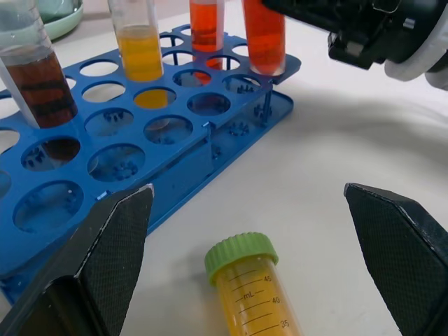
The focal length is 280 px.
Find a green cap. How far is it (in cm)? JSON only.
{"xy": [241, 251], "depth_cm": 13.4}
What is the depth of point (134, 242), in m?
0.082
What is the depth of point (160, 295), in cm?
14.2
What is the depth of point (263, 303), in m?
0.121
